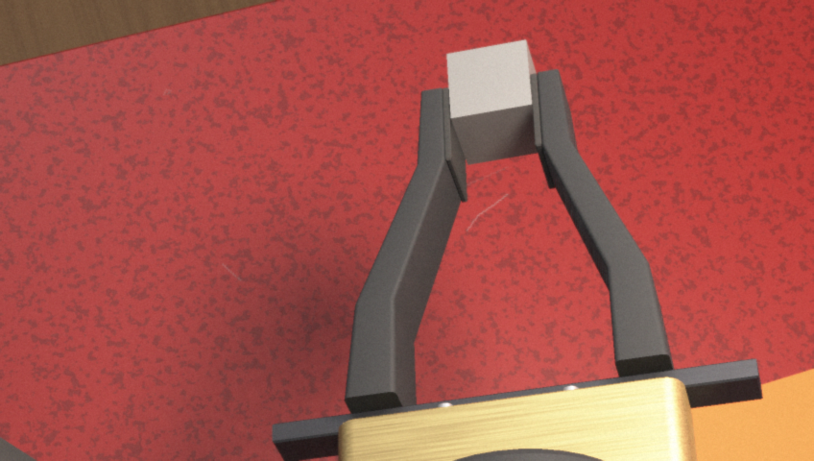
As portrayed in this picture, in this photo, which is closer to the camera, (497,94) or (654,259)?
(497,94)

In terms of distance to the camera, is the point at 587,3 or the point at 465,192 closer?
the point at 465,192

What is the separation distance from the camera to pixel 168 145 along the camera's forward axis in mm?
825

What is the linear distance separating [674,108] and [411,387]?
0.865 ft

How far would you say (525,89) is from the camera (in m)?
0.645

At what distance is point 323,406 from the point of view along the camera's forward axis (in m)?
0.777

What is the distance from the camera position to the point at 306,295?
2.618 feet

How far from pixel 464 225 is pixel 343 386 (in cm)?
7.9

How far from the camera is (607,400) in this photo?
1.907ft

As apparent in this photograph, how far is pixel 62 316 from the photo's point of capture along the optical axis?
0.788 m

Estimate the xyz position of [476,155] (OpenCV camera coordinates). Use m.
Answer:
(0.021, -0.022, 0.661)

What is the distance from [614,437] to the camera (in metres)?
0.575

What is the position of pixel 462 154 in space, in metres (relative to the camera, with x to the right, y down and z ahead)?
(0.016, -0.023, 0.660)

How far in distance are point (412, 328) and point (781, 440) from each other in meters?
0.197

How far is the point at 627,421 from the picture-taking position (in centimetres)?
57.6

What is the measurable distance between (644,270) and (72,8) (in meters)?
1.305

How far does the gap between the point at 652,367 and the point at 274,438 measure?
105 millimetres

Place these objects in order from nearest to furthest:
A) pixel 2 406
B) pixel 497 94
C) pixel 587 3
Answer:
pixel 497 94
pixel 2 406
pixel 587 3

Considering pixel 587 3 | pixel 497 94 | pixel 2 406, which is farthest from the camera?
pixel 587 3

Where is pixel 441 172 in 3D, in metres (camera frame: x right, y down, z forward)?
(0.010, -0.017, 0.637)

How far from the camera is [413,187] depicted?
63.6 cm
